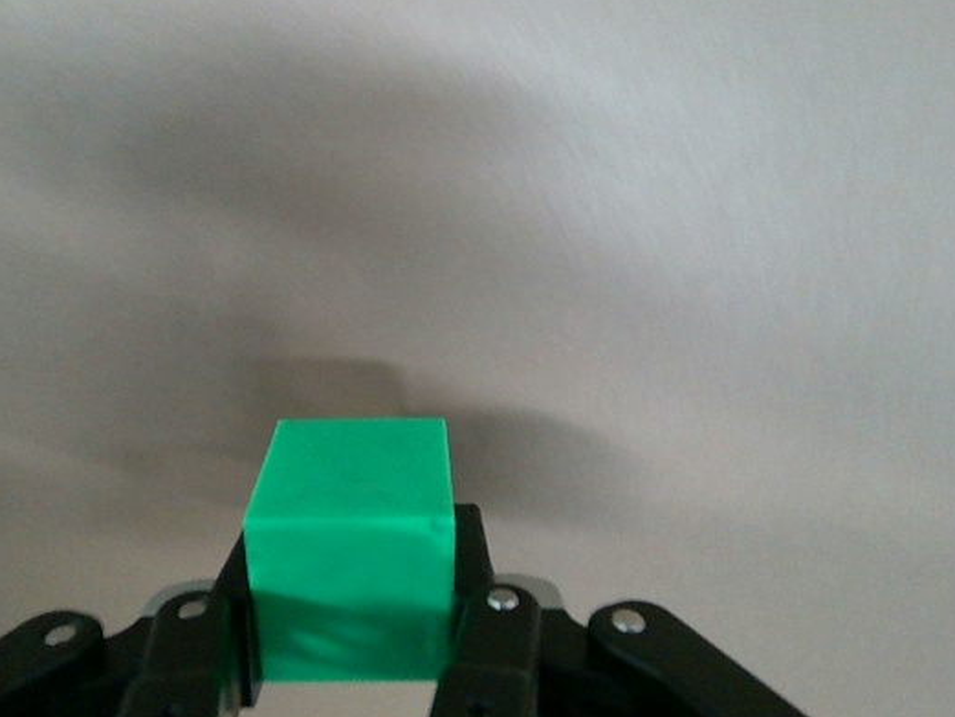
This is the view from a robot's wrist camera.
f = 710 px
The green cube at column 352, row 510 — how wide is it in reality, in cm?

3.5

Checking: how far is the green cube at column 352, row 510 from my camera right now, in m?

0.122

